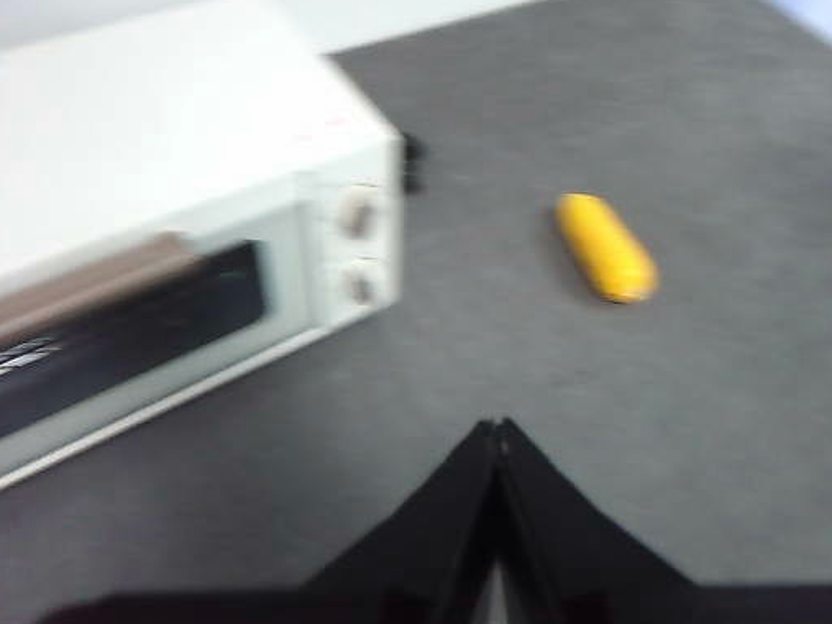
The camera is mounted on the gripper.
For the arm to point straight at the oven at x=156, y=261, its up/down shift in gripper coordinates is 5.7 centimetres down.
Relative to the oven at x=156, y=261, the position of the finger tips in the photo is lower.
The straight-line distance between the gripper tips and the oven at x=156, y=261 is 34.8 centimetres.
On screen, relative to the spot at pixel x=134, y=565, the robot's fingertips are higher.
